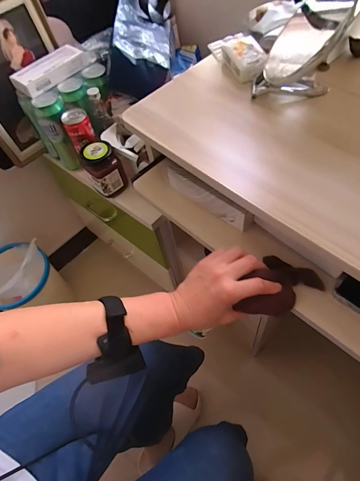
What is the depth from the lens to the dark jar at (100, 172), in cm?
67.4
